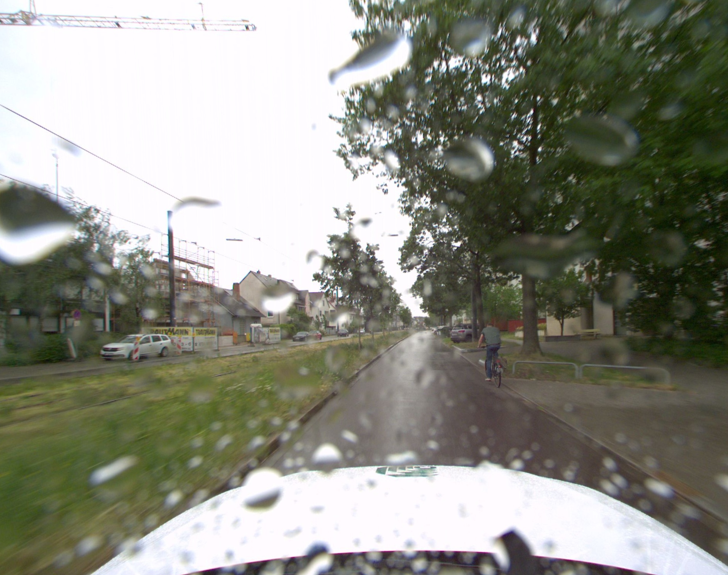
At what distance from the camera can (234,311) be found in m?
51.2

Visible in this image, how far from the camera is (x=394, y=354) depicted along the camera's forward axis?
20.1m

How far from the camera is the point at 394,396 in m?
8.06

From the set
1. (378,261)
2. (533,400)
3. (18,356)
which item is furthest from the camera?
(18,356)

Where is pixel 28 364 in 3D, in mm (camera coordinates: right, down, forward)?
(-17210, 4023, 20779)

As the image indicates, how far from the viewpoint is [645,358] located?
41.2 feet

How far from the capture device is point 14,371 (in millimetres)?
18214

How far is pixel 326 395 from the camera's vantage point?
765 centimetres

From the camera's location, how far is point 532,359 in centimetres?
1176

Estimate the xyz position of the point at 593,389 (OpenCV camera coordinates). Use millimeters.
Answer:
(5292, 2288, 7861)

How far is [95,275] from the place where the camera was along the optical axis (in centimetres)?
2454

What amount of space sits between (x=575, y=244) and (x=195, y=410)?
11.8 m

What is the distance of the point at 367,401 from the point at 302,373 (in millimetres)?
2162

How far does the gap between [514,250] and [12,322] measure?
26.7 meters

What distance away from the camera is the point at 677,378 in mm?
8450

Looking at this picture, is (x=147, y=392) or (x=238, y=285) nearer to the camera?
(x=147, y=392)

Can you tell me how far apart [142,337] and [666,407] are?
26423 mm

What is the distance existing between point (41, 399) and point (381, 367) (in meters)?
9.38

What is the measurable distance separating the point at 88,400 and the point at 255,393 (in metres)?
5.42

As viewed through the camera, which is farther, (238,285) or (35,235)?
(238,285)

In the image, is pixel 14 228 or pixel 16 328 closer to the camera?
pixel 14 228

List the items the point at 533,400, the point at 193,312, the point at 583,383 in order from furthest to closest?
the point at 193,312, the point at 583,383, the point at 533,400

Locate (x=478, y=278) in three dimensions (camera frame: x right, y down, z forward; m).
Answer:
(7.40, -0.55, 23.17)
